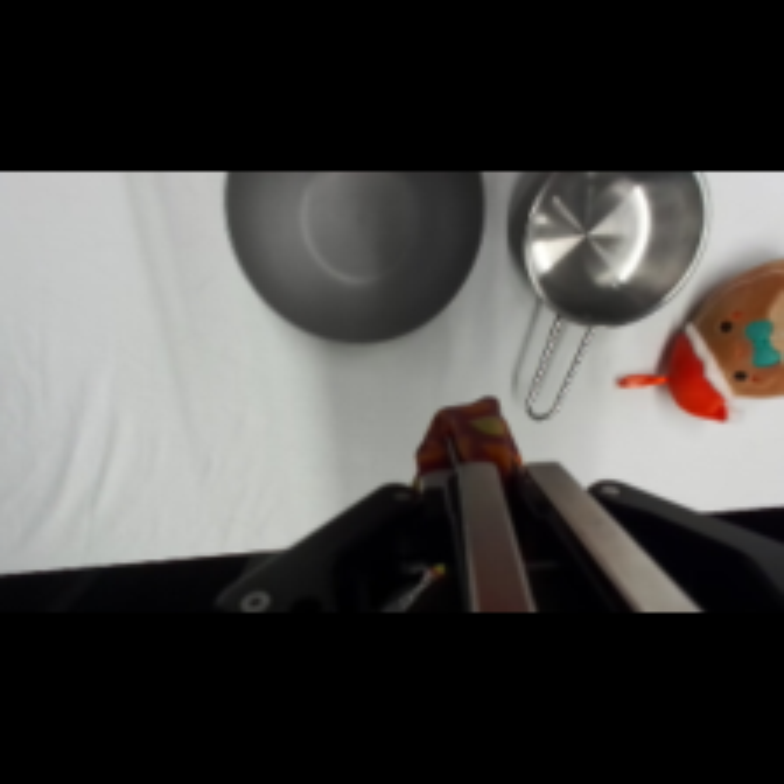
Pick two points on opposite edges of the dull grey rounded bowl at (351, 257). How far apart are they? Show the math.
Actual size ≈ 16.7 cm
Opposite edges: (239, 257), (474, 257)
Size in pixels = 474 - 239 = 235 px
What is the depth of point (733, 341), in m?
0.323
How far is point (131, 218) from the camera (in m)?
0.338
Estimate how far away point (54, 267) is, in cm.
34.9
